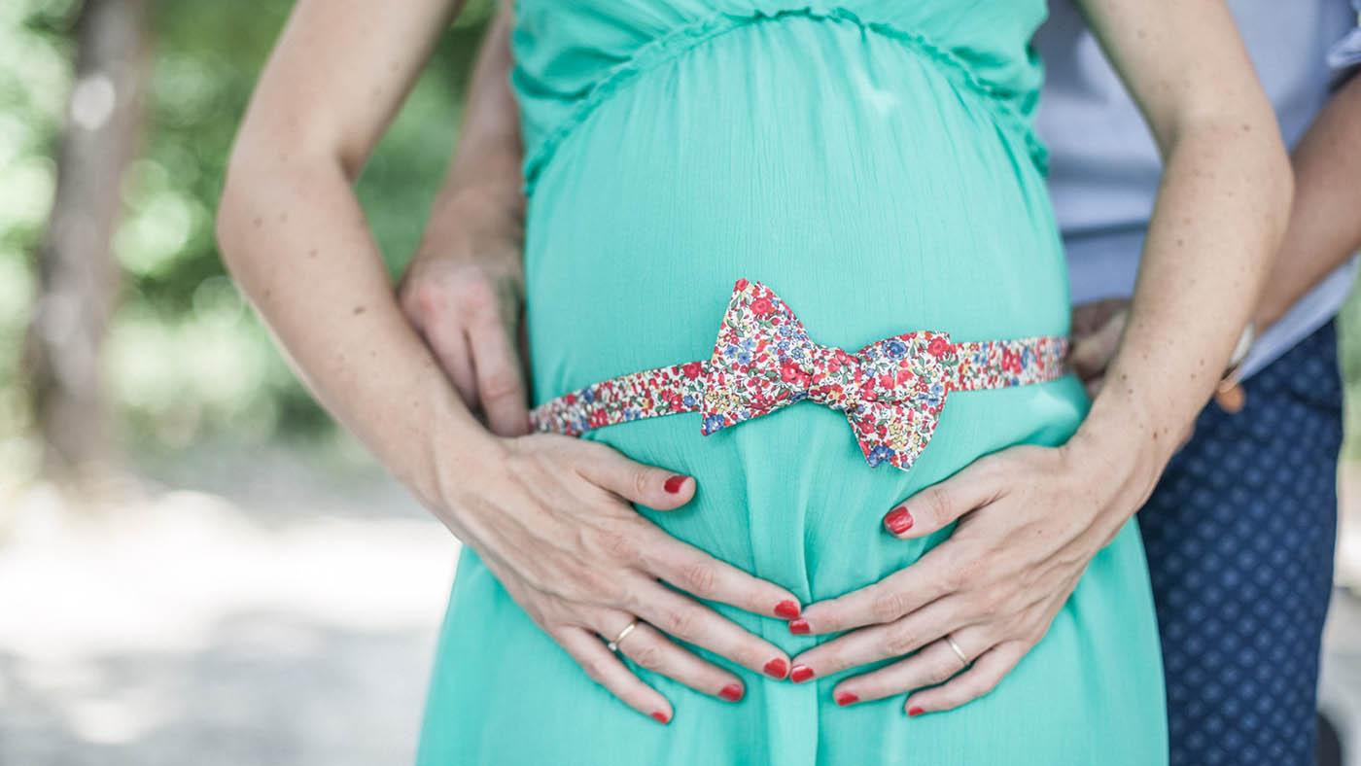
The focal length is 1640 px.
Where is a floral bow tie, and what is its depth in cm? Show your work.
Location: (812, 373)
Edge pixels: (530, 414), (1061, 369)
Apparent size = sqrt((1061 - 530)**2 + (414 - 369)**2) = 533 px
Real size ~ 26.0 cm
Distance = focal length * real size / apparent size = 1640 * 26.0 / 533 = 80.0 cm
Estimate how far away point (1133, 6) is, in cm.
90.5
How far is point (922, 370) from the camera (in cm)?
80.2
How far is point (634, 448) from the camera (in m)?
0.841
